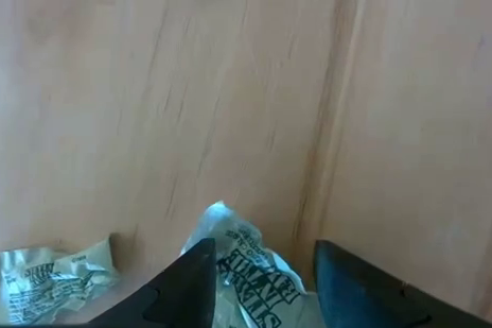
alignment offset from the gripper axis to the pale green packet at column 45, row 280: left: 7.4 centimetres, then down: 1.1 centimetres
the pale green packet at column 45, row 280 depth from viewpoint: 11.5 centimetres
